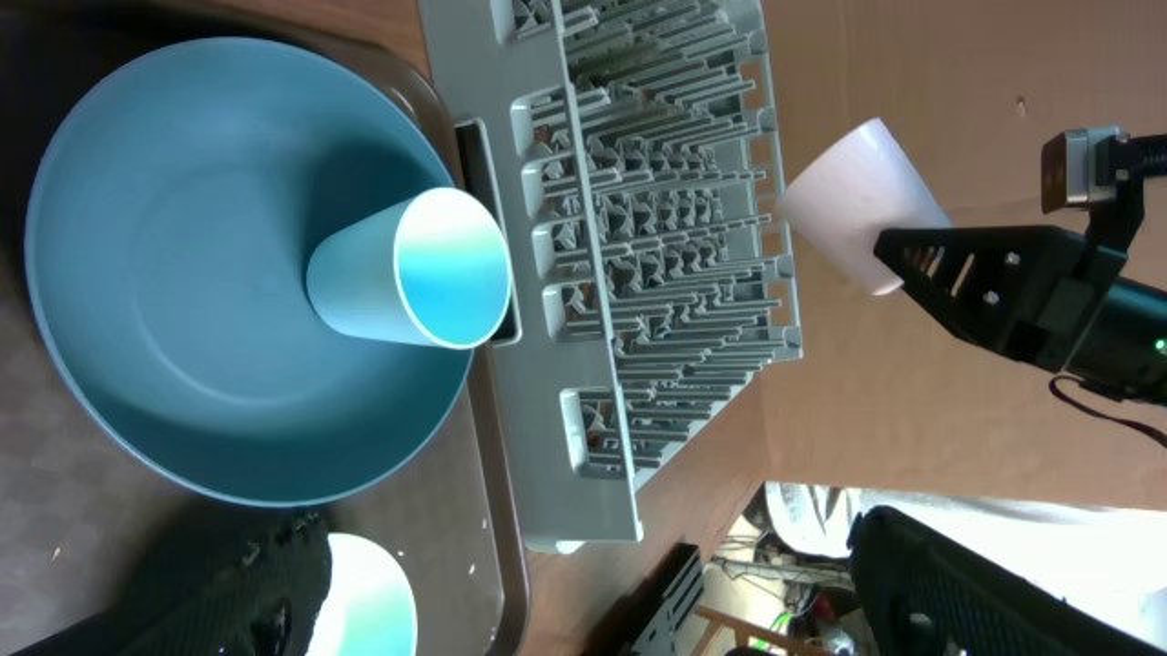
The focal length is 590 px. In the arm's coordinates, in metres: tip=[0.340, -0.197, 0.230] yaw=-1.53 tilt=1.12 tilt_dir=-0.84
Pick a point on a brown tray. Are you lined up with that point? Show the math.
Brown tray: at (92, 507)
Where the gripper would land, going straight down: (50, 466)
Offset right in the picture ≈ 0.014 m
Offset up in the picture ≈ -0.017 m
Picture right, in the arm's axes = (cos(yaw), sin(yaw)) = (cos(-1.53), sin(-1.53)) = (0.041, -0.999)
Picture up, in the arm's axes = (-sin(yaw), cos(yaw)) = (0.999, 0.041)
Move = offset right × picture right + offset up × picture up = 0.014 × (0.041, -0.999) + (-0.017) × (0.999, 0.041) = (-0.016, -0.015) m
Target = tip + move = (0.340, -0.197) + (-0.016, -0.015) = (0.324, -0.212) m
Distance to move = √((-0.016)² + (-0.015)²) = 0.022 m
Lined up (within 0.02 m)? 0.022 ≥ 0.02, so no
